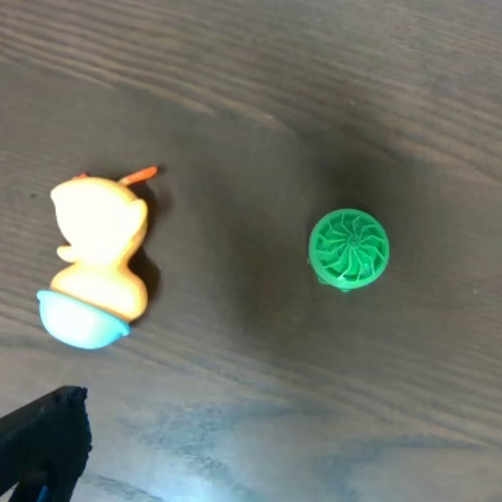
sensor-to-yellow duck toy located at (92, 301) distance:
25.1 centimeters.
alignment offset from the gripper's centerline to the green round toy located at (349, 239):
3.2 centimeters to the right, then 4.7 centimeters down.
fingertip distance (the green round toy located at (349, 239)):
19.8 centimeters.
